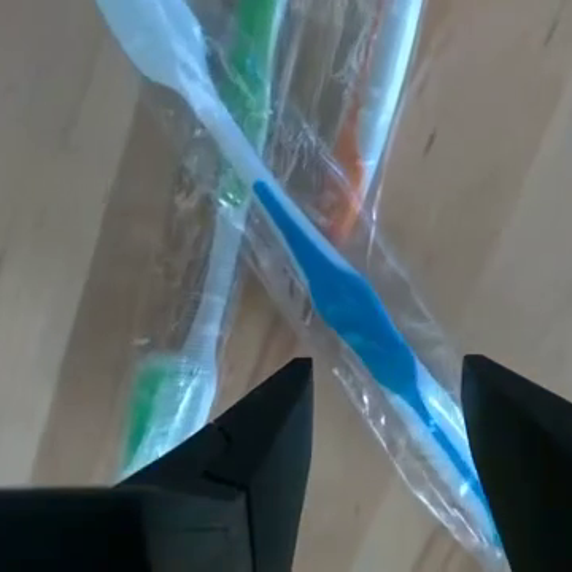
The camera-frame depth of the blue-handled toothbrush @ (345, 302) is twelve centimetres.
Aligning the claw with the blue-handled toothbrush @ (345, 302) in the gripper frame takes one centimetre left and one centimetre up.
